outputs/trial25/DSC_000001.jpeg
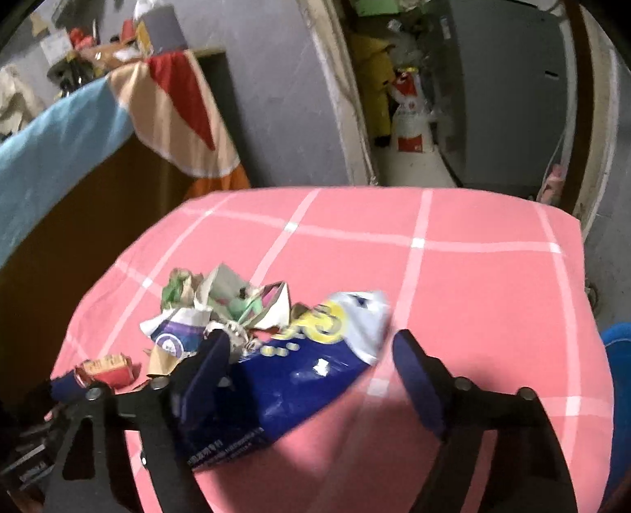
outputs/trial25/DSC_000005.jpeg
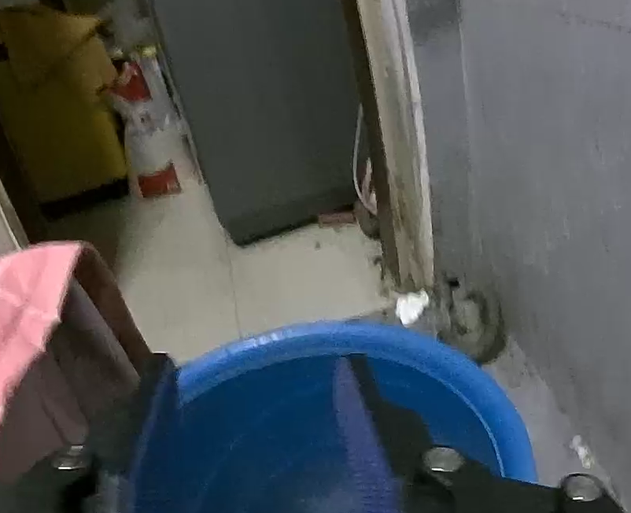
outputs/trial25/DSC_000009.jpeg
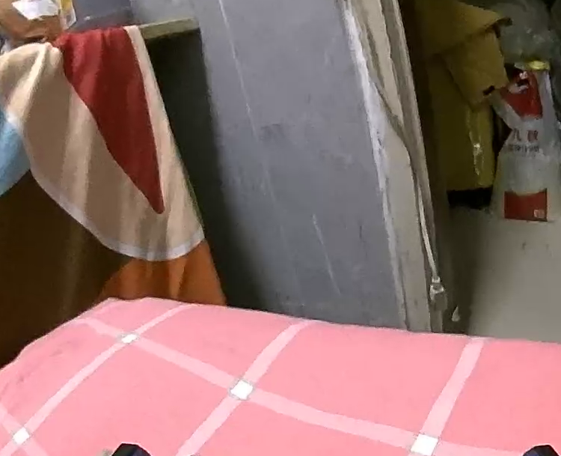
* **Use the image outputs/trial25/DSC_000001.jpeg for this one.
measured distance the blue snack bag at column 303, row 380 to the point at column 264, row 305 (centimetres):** 6.6
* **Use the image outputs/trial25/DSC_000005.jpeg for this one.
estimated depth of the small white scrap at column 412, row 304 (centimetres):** 93.4
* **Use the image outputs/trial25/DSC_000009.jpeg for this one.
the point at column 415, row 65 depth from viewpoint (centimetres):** 57.1
